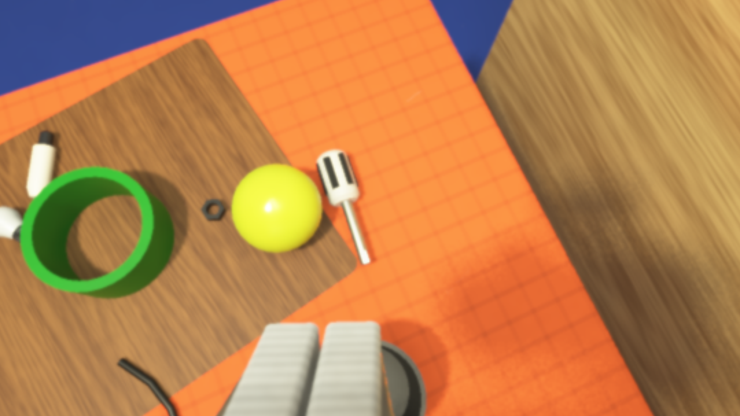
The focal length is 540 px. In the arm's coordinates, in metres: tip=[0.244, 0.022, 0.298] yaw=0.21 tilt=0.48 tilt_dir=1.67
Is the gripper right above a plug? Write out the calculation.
Plug: at (41, 164)
Where the gripper would land: (346, 357)
Offset right in the picture ≈ -0.240 m
Offset up in the picture ≈ 0.152 m
Picture right, in the arm's axes = (cos(yaw), sin(yaw)) = (cos(0.21), sin(0.21)) = (0.978, 0.208)
Picture up, in the arm's axes = (-sin(yaw), cos(yaw)) = (-0.208, 0.978)
Move = offset right × picture right + offset up × picture up = -0.240 × (0.978, 0.208) + 0.152 × (-0.208, 0.978) = (-0.266, 0.099) m
New position = tip + move = (0.244, 0.022) + (-0.266, 0.099) = (-0.022, 0.121) m
Distance to move = √((-0.266)² + 0.099²) = 0.284 m
Lined up (within 0.02 m)? 0.284 ≥ 0.02, so no
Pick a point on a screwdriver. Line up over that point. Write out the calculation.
Screwdriver: at (343, 195)
Where the gripper would land: (346, 357)
Offset right in the picture ≈ -0.002 m
Offset up in the picture ≈ 0.122 m
Picture right, in the arm's axes = (cos(yaw), sin(yaw)) = (cos(0.21), sin(0.21)) = (0.978, 0.208)
Picture up, in the arm's axes = (-sin(yaw), cos(yaw)) = (-0.208, 0.978)
Move = offset right × picture right + offset up × picture up = -0.002 × (0.978, 0.208) + 0.122 × (-0.208, 0.978) = (-0.027, 0.119) m
New position = tip + move = (0.244, 0.022) + (-0.027, 0.119) = (0.217, 0.141) m
Distance to move = √((-0.027)² + 0.119²) = 0.122 m
Lined up before moving (within 0.02 m)? 0.122 ≥ 0.02, so no
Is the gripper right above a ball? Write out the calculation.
Ball: at (276, 208)
Where the gripper would land: (346, 357)
Offset right in the picture ≈ -0.048 m
Offset up in the picture ≈ 0.101 m
Picture right, in the arm's axes = (cos(yaw), sin(yaw)) = (cos(0.21), sin(0.21)) = (0.978, 0.208)
Picture up, in the arm's axes = (-sin(yaw), cos(yaw)) = (-0.208, 0.978)
Move = offset right × picture right + offset up × picture up = -0.048 × (0.978, 0.208) + 0.101 × (-0.208, 0.978) = (-0.068, 0.089) m
New position = tip + move = (0.244, 0.022) + (-0.068, 0.089) = (0.176, 0.111) m
Distance to move = √((-0.068)² + 0.089²) = 0.112 m
Lined up (within 0.02 m)? 0.112 ≥ 0.02, so no
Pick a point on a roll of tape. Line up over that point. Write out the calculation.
Roll of tape: at (62, 214)
Where the gripper would land: (346, 357)
Offset right in the picture ≈ -0.217 m
Offset up in the picture ≈ 0.110 m
Picture right, in the arm's axes = (cos(yaw), sin(yaw)) = (cos(0.21), sin(0.21)) = (0.978, 0.208)
Picture up, in the arm's axes = (-sin(yaw), cos(yaw)) = (-0.208, 0.978)
Move = offset right × picture right + offset up × picture up = -0.217 × (0.978, 0.208) + 0.110 × (-0.208, 0.978) = (-0.235, 0.062) m
New position = tip + move = (0.244, 0.022) + (-0.235, 0.062) = (0.009, 0.084) m
Distance to move = √((-0.235)² + 0.062²) = 0.243 m
Lined up before moving (within 0.02 m)? 0.243 ≥ 0.02, so no
